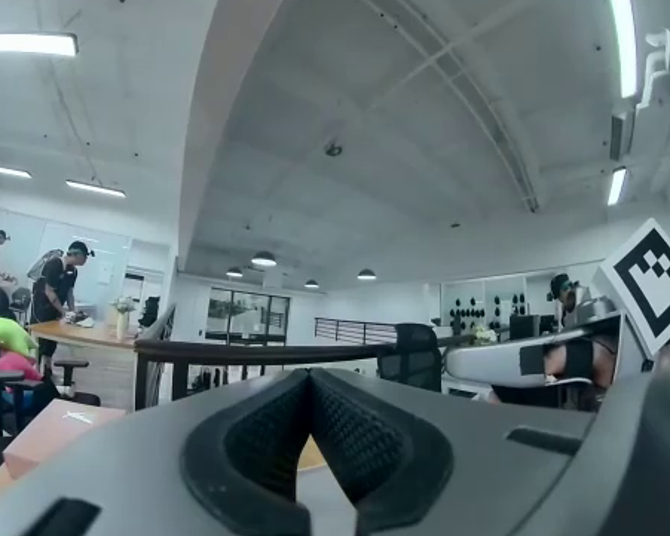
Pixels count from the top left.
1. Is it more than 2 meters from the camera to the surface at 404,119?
yep
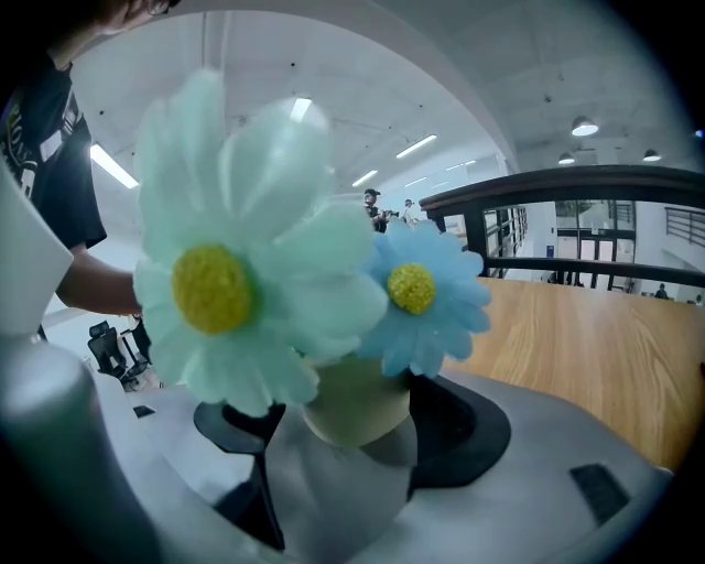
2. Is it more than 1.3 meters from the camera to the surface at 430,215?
nope
